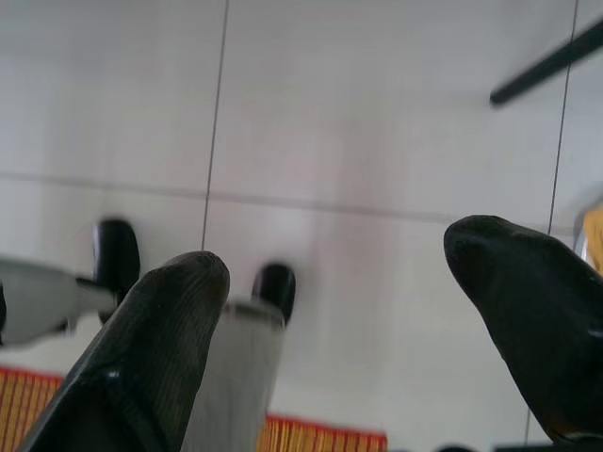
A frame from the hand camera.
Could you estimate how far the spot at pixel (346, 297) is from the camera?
0.605 m.
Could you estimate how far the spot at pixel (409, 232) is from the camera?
0.600 m.
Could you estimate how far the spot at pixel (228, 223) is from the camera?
0.616 m.
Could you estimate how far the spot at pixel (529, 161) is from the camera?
0.584 m.
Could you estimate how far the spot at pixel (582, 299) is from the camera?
0.061 m.
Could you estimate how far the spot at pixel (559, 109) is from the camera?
0.586 m.
